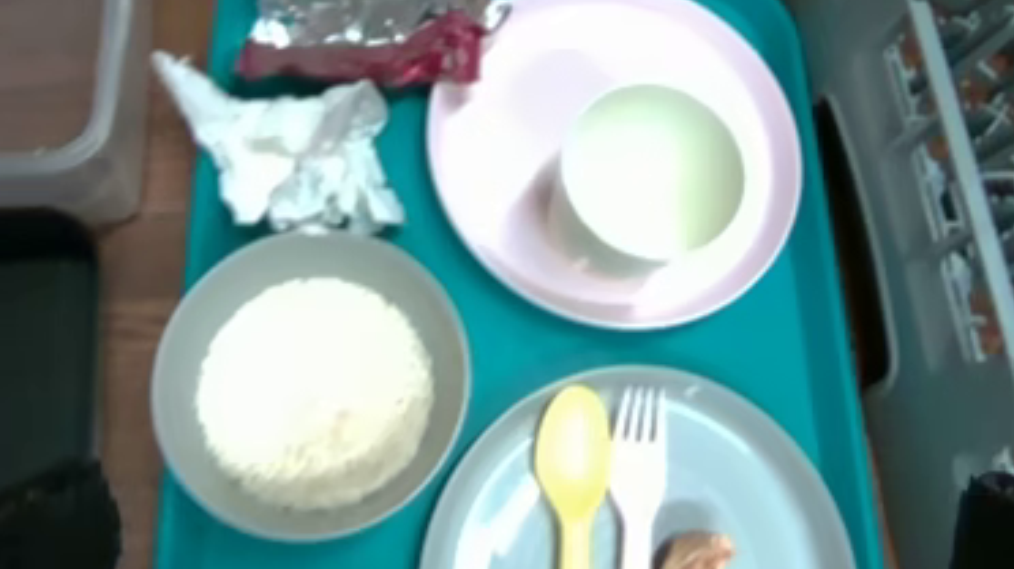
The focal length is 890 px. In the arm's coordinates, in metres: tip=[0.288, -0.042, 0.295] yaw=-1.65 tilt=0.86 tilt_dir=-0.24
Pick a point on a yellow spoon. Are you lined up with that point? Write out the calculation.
Yellow spoon: pixel (573, 445)
Spot straight below the gripper: (402, 539)
Gap right in the image ≈ 0.070 m
Gap up in the image ≈ 0.039 m
Image right, in the arm's axes = (cos(yaw), sin(yaw)) = (cos(-1.65), sin(-1.65)) = (-0.079, -0.997)
Image up, in the arm's axes = (-sin(yaw), cos(yaw)) = (0.997, -0.079)
Move = gap right × image right + gap up × image up = 0.070 × (-0.079, -0.997) + 0.039 × (0.997, -0.079) = (0.033, -0.073) m
Target = tip + move = (0.288, -0.042) + (0.033, -0.073) = (0.321, -0.115) m
Length of the move = √(0.033² + (-0.073)²) = 0.080 m
Lined up (within 0.02 m)? 0.080 ≥ 0.02, so no
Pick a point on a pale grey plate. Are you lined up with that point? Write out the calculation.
Pale grey plate: pixel (748, 494)
Spot straight below the gripper: (402, 539)
Gap right in the image ≈ 0.153 m
Gap up in the image ≈ 0.020 m
Image right, in the arm's axes = (cos(yaw), sin(yaw)) = (cos(-1.65), sin(-1.65)) = (-0.079, -0.997)
Image up, in the arm's axes = (-sin(yaw), cos(yaw)) = (0.997, -0.079)
Move = gap right × image right + gap up × image up = 0.153 × (-0.079, -0.997) + 0.020 × (0.997, -0.079) = (0.008, -0.154) m
Target = tip + move = (0.288, -0.042) + (0.008, -0.154) = (0.296, -0.196) m
Length of the move = √(0.008² + (-0.154)²) = 0.154 m
Lined up (within 0.02 m)? 0.154 ≥ 0.02, so no
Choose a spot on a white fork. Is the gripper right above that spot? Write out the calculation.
White fork: pixel (639, 426)
Spot straight below the gripper: (402, 539)
Gap right in the image ≈ 0.102 m
Gap up in the image ≈ 0.048 m
Image right, in the arm's axes = (cos(yaw), sin(yaw)) = (cos(-1.65), sin(-1.65)) = (-0.079, -0.997)
Image up, in the arm's axes = (-sin(yaw), cos(yaw)) = (0.997, -0.079)
Move = gap right × image right + gap up × image up = 0.102 × (-0.079, -0.997) + 0.048 × (0.997, -0.079) = (0.040, -0.105) m
Target = tip + move = (0.288, -0.042) + (0.040, -0.105) = (0.328, -0.147) m
Length of the move = √(0.040² + (-0.105)²) = 0.112 m
Lined up (within 0.02 m)? 0.112 ≥ 0.02, so no
